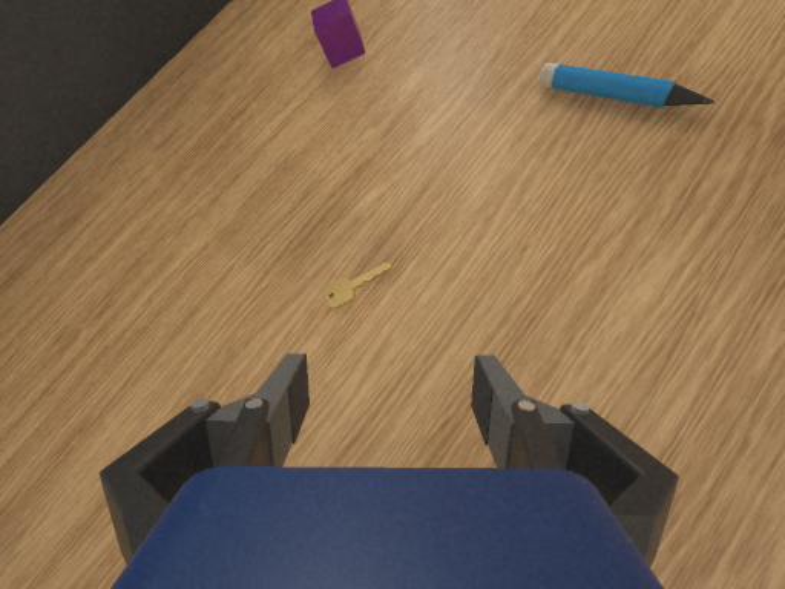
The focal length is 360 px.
(1) For this image, determine the depth of the block near (x=338, y=32). Answer in mm.
Solution: 332
(2) Left of the end effector or right of it, where's the key near (x=348, y=287)?
Solution: left
(3) How far from the camera would you say the marker near (x=618, y=86) is? Answer in mm.
Solution: 231
(4) Please estimate the fingertips' distance from the surface at (x=748, y=243). Answer in mm.
Solution: 196
(5) Find: distance between gripper tips and the surface at (x=338, y=402). Answer in mm.
Solution: 88
(6) Relative to the gripper's current aim, how far over and up or down is the block near (x=338, y=32)? Answer in mm. Use signs: + is right and up.
Solution: -49, 207
(7) Fingertips to the surface at (x=675, y=338), what's the distance? Answer in mm.
Solution: 144
